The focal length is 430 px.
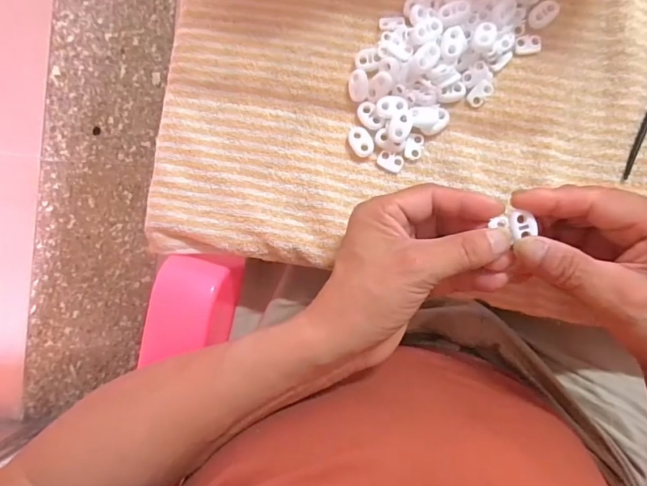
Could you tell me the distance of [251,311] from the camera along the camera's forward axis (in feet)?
1.26

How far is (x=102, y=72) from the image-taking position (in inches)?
33.89

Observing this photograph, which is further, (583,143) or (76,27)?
(76,27)

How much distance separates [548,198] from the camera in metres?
0.26

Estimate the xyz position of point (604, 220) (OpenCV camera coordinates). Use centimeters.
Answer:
(15.6, -1.2, 24.3)

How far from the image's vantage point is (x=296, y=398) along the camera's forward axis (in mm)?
274

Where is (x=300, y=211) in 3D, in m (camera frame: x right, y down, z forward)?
(-0.017, -0.023, 0.321)

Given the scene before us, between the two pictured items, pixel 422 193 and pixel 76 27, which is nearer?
pixel 422 193

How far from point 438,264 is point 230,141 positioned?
0.595 ft

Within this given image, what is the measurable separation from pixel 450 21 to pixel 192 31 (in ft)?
0.62

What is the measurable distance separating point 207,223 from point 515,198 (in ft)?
0.69

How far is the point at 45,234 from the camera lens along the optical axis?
84.4 centimetres

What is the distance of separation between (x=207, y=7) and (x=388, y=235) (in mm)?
226

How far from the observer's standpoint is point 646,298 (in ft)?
0.74

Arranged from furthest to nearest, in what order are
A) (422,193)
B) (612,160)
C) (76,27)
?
(76,27)
(612,160)
(422,193)

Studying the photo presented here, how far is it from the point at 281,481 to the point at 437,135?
9.86 inches

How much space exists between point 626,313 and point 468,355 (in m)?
0.14

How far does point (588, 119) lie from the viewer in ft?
1.04

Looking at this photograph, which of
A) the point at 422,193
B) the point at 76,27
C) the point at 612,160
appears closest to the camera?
the point at 422,193

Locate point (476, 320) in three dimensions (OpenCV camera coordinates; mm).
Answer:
(125, 63, 354)

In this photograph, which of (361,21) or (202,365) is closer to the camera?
(202,365)

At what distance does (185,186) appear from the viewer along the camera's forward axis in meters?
0.33

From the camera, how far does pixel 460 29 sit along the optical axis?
0.30m
